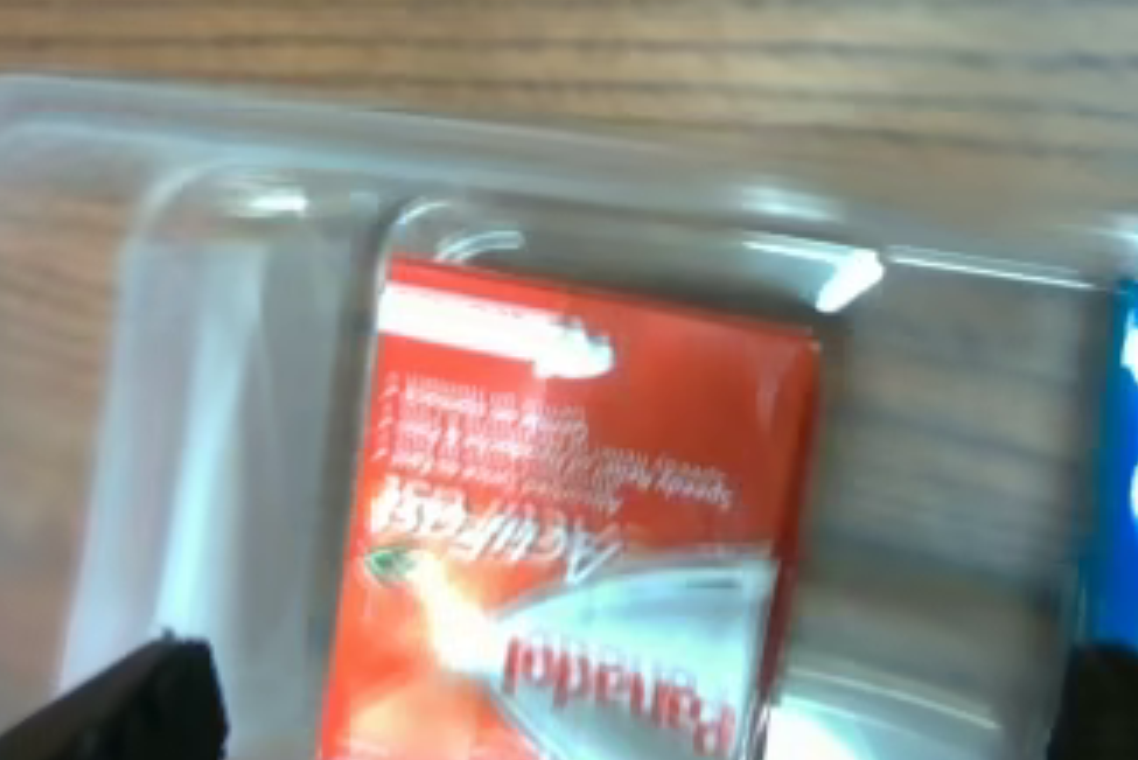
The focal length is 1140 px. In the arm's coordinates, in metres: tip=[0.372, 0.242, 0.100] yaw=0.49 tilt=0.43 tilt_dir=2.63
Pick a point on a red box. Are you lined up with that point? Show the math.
Red box: pixel (586, 418)
Where the gripper would land: (743, 492)
Error right in the image ≈ -0.024 m
Error up in the image ≈ 0.010 m
Image right, in the arm's axes = (cos(yaw), sin(yaw)) = (cos(0.49), sin(0.49)) = (0.882, 0.471)
Image up, in the arm's axes = (-sin(yaw), cos(yaw)) = (-0.471, 0.882)
Move = error right × image right + error up × image up = -0.024 × (0.882, 0.471) + 0.010 × (-0.471, 0.882) = (-0.026, -0.002) m
New position = tip + move = (0.372, 0.242) + (-0.026, -0.002) = (0.346, 0.240) m
Distance to move = √((-0.026)² + (-0.002)²) = 0.026 m
Lined up (within 0.02 m)? 0.026 ≥ 0.02, so no
